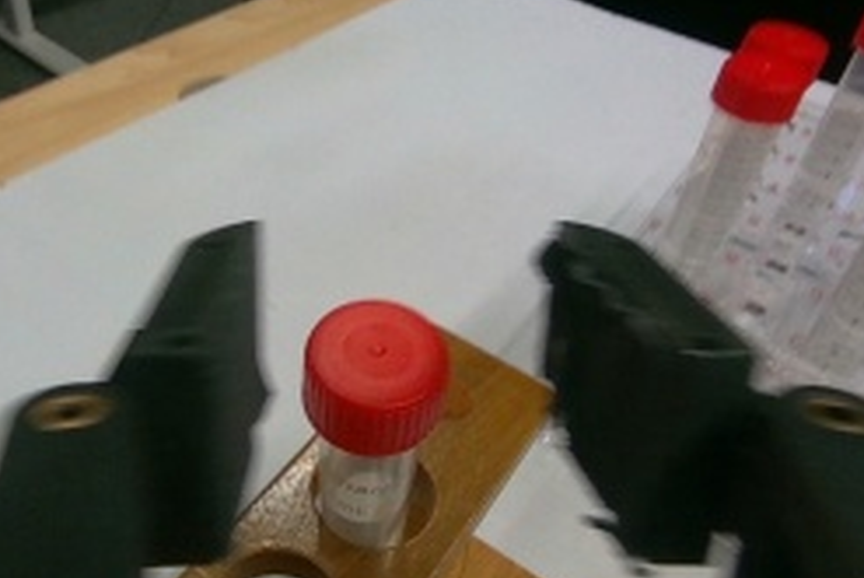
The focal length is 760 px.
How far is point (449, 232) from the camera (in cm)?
34.0
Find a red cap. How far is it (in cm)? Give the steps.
Position in the image: (376, 348)
Opposite edges: (376, 303), (376, 453)
Apparent size = 453 - 303 = 150 px
Physical size ≈ 2.2 cm
Distance from the camera = focal length * physical size / apparent size = 760 * 2.2 / 150 = 11.1 cm
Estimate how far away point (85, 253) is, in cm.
31.4
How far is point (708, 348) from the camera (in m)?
0.070
